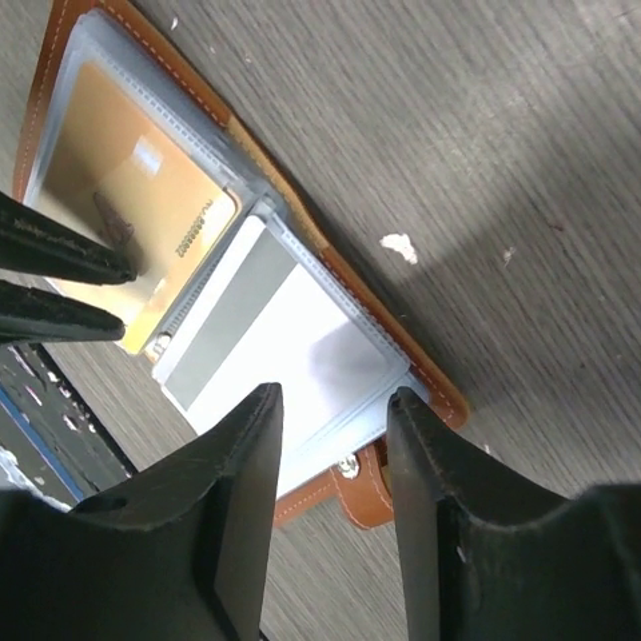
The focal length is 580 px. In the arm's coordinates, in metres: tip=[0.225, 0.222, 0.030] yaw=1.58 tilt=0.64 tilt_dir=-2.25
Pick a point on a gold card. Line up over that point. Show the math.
Gold card: at (127, 190)
Going straight down, the gripper lands at: (350, 378)
Error right in the picture ≈ -0.069 m
Error up in the picture ≈ 0.045 m
Picture right, in the arm's axes = (cos(yaw), sin(yaw)) = (cos(1.58), sin(1.58)) = (-0.009, 1.000)
Picture up, in the arm's axes = (-sin(yaw), cos(yaw)) = (-1.000, -0.009)
Move = error right × picture right + error up × picture up = -0.069 × (-0.009, 1.000) + 0.045 × (-1.000, -0.009) = (-0.044, -0.069) m
Goal = tip + move = (0.225, 0.222) + (-0.044, -0.069) = (0.181, 0.153) m
Length of the move = √((-0.044)² + (-0.069)²) = 0.082 m
Lined up before moving (within 0.02 m)? 0.082 ≥ 0.02, so no
